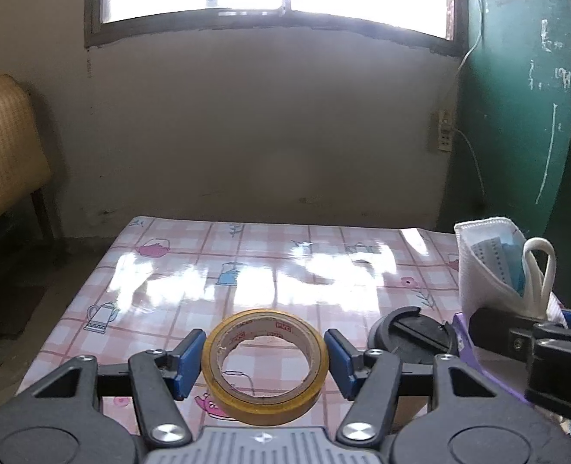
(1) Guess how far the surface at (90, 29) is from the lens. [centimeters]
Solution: Close to 83.0 centimeters.
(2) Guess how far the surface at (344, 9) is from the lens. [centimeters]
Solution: Close to 95.9 centimeters.
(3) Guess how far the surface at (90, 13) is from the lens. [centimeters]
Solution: Close to 79.8 centimeters.
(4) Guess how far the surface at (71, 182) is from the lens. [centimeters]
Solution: Close to 109.3 centimeters.
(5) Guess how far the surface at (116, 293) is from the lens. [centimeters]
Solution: Close to 43.6 centimeters.
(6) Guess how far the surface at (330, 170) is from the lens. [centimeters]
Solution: Close to 119.9 centimeters.
